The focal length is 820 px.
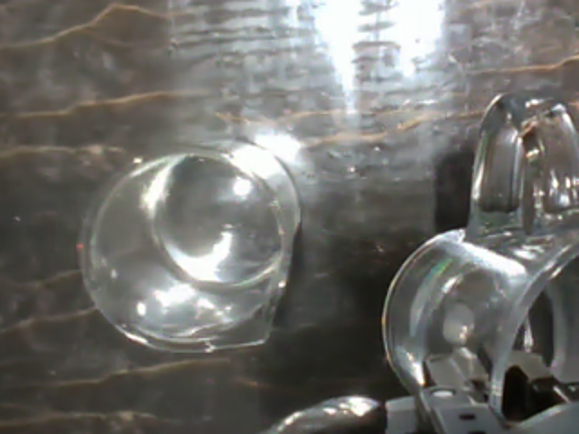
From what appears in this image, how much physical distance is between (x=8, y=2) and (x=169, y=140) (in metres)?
0.11

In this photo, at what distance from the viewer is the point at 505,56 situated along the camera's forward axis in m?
0.42

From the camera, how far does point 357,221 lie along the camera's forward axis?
17.21 inches

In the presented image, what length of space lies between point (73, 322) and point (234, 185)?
11.6cm

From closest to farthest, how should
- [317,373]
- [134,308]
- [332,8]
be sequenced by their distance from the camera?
[134,308] → [332,8] → [317,373]

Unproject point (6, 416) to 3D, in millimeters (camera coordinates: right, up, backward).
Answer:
(-155, -109, -466)

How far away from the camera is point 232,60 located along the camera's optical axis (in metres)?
0.43

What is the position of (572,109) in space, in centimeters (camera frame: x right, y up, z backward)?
(14.8, 5.6, -42.0)

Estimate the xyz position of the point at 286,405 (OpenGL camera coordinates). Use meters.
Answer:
(-0.001, -0.104, -0.454)

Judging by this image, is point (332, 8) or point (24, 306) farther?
point (24, 306)

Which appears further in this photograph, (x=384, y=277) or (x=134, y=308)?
(x=384, y=277)

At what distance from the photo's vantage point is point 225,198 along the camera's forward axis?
43.8 centimetres

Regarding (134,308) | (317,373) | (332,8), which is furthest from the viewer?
(317,373)

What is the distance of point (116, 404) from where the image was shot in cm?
46.1

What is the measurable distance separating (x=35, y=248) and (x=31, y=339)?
1.97 inches

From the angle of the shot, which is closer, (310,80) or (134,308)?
(134,308)

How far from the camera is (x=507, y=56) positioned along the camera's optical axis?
1.375ft

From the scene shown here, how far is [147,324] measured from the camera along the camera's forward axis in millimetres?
343

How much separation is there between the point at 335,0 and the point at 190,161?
0.11 metres

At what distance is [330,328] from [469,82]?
0.15m

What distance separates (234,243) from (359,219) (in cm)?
6.8

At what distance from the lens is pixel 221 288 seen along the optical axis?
1.443ft

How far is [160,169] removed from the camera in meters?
0.44
